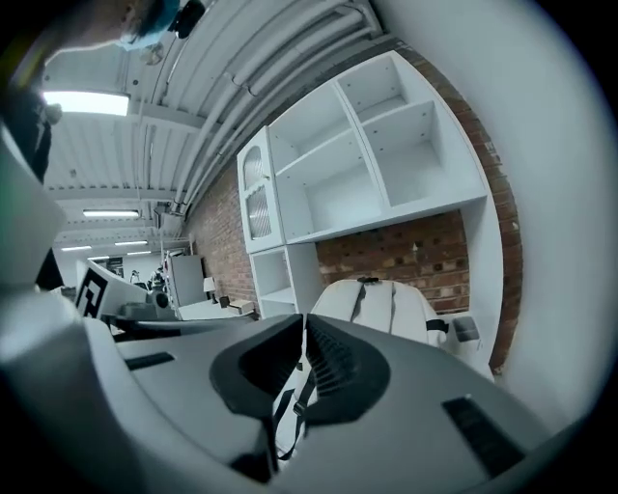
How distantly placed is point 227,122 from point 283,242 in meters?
1.38

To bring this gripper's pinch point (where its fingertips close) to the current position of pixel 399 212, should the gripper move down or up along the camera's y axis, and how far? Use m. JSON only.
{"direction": "up", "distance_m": 0.138}

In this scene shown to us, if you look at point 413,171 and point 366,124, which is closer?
point 366,124

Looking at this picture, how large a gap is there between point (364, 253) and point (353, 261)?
7.4 centimetres

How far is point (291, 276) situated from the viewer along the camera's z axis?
1.989 ft

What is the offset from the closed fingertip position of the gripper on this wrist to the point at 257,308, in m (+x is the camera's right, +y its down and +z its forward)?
(-0.489, 0.587, 1.241)

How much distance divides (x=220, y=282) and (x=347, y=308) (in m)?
2.04

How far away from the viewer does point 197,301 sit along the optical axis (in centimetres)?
200.5

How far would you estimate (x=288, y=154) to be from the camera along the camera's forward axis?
75.2 cm

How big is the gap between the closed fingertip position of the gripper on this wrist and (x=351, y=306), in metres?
0.30

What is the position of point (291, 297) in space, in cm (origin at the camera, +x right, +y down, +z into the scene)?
(-7.9, 26.4, 69.3)

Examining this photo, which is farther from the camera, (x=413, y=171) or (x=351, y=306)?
(x=413, y=171)

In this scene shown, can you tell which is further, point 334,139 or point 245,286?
point 245,286

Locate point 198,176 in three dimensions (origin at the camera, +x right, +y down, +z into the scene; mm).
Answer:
(-1520, -952, 1662)

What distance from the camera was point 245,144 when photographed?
4.425 feet

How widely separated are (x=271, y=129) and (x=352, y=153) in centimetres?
46.7

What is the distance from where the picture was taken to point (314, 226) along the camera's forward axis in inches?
31.69

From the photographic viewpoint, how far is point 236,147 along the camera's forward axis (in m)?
1.46

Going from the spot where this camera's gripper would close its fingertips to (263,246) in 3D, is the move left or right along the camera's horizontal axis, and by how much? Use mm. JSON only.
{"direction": "left", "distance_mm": 202}

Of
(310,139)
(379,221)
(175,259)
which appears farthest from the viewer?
(175,259)

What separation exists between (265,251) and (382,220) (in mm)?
530

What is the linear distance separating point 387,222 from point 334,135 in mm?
583

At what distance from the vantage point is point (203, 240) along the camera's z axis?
2.23 metres

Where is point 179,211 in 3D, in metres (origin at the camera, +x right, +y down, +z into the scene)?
(-2.707, -0.684, 2.477)

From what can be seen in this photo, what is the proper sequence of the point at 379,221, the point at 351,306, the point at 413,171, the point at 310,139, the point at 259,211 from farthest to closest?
the point at 310,139, the point at 259,211, the point at 413,171, the point at 379,221, the point at 351,306

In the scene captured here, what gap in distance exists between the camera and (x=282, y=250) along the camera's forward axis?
2.100 feet

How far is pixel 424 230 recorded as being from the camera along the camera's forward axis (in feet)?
1.78
